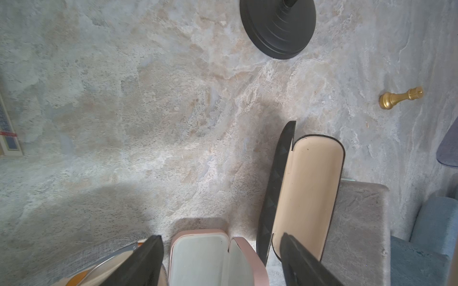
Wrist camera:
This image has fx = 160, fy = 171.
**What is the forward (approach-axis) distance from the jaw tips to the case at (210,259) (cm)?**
5.5 cm

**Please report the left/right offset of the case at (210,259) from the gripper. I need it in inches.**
left: 0.5 in

